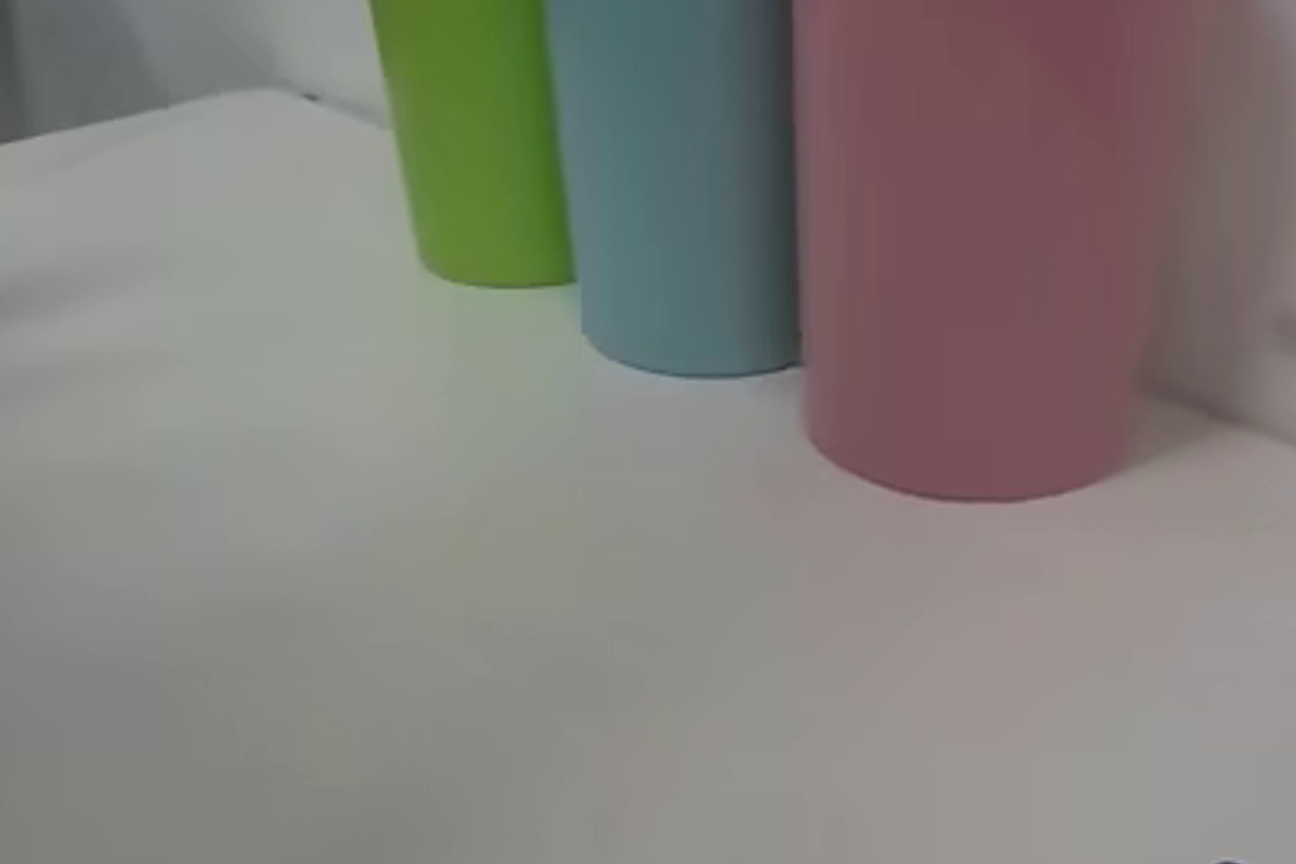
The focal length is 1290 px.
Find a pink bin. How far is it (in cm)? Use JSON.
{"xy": [992, 115], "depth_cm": 44.0}
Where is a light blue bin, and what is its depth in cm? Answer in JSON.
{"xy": [667, 8], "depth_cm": 52.8}
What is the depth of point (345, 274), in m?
0.77
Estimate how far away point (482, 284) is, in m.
0.74
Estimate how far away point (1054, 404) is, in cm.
51.0
